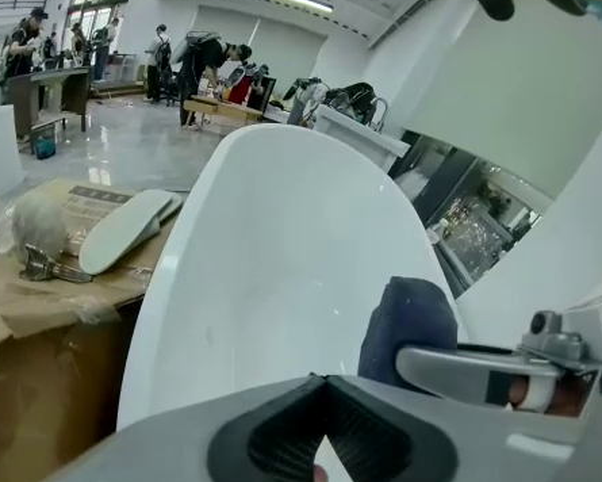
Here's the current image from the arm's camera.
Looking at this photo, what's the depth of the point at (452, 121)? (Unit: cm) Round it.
93 cm.

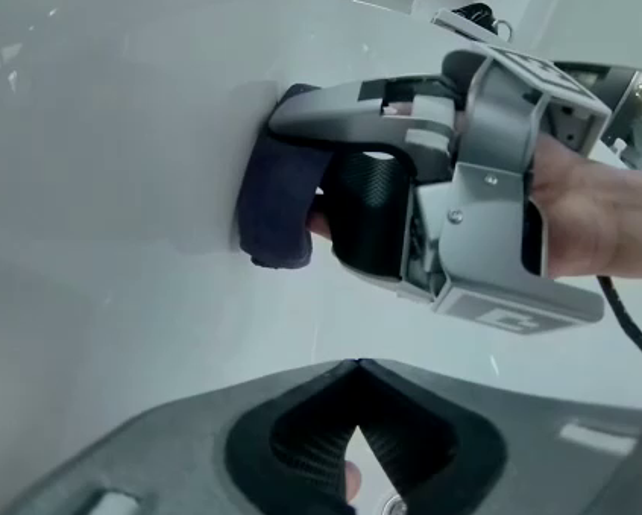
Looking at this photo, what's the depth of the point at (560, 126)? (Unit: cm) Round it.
8 cm.

